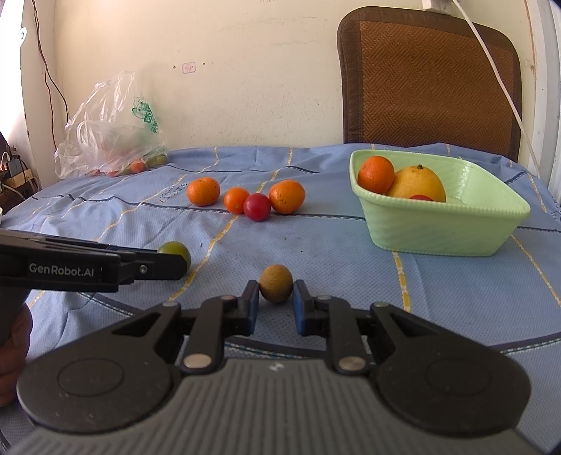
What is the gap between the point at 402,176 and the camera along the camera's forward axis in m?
0.210

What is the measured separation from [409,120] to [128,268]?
1.514ft

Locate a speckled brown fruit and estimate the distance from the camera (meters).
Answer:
[276, 287], 0.142 meters

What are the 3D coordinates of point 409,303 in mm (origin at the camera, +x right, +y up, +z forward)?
(89, -52, 151)

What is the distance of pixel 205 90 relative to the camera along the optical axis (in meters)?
0.485

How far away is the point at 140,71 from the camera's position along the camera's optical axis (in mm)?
490

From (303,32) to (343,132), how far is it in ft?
0.674

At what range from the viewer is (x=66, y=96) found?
574 mm

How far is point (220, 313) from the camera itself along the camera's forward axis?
83 mm

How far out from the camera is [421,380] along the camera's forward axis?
45 mm

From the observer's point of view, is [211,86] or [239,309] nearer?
[239,309]

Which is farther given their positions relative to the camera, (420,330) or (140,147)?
(140,147)

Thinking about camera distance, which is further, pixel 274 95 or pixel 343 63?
pixel 274 95

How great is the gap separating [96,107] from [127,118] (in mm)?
88

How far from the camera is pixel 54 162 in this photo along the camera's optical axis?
0.638 meters

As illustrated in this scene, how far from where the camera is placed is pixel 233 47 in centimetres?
42.5

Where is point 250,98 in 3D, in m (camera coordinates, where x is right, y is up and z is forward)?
(-0.046, 0.249, 0.472)

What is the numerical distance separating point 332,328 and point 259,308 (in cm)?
8.1
